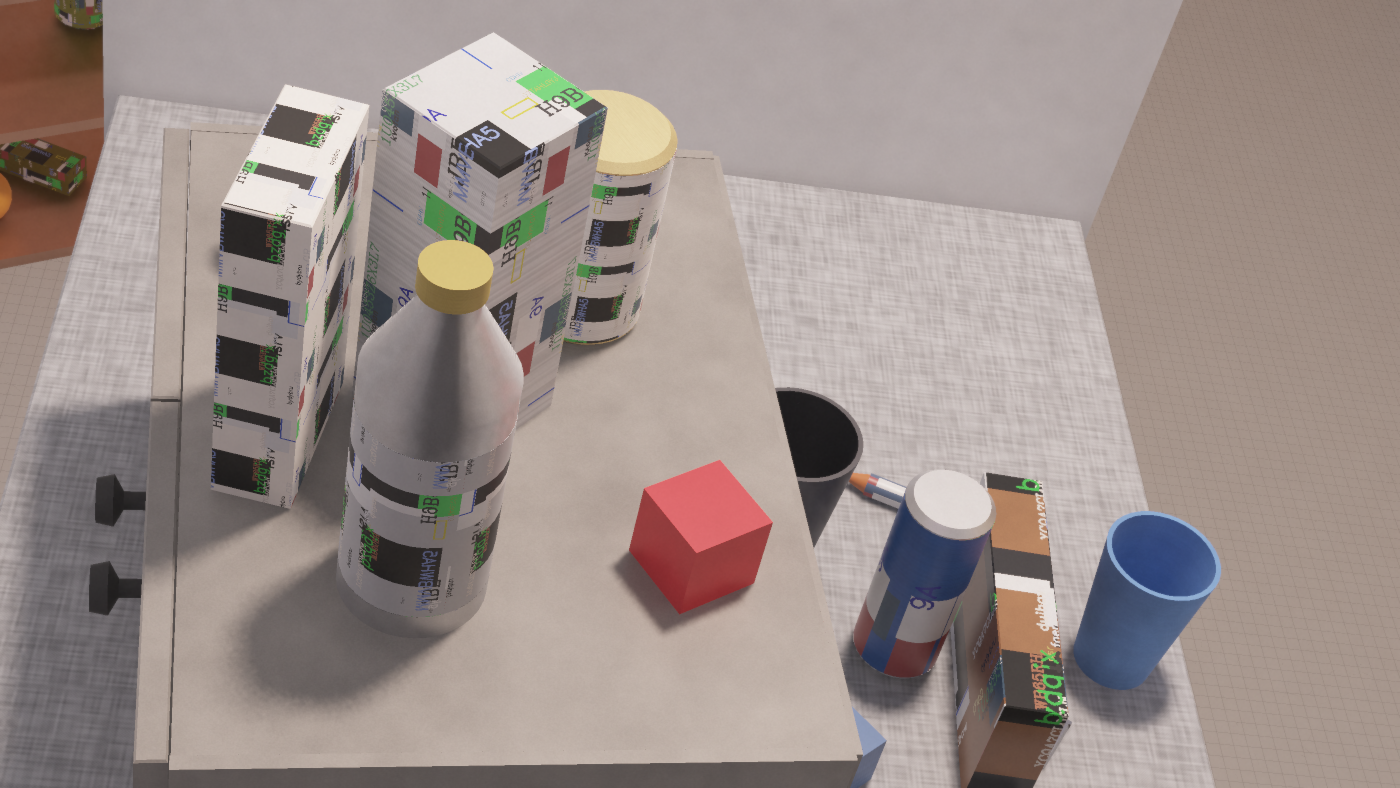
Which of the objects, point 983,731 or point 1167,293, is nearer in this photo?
point 983,731

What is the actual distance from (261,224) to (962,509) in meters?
0.47

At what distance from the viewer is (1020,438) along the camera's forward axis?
143.6 cm

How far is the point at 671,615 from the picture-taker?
986mm

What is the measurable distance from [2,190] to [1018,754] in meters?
1.79

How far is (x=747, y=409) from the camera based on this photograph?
1.09 m

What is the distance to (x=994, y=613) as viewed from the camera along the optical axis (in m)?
1.20

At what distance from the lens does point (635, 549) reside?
3.295 ft

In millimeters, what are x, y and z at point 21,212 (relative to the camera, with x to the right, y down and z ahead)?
(-843, -225, 2625)

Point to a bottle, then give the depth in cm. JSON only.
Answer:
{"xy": [429, 452], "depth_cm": 86.5}

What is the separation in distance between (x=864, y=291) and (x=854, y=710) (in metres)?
0.41

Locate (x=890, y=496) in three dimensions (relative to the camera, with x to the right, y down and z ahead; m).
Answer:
(0.122, 0.066, 1.358)

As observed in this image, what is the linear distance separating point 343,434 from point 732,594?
0.674 feet

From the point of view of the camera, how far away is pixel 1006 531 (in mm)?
1245

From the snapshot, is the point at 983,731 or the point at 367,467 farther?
the point at 983,731

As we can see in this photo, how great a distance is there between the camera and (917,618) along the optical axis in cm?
122.2

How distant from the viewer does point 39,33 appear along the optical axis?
101.46 inches

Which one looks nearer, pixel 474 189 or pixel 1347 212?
pixel 474 189
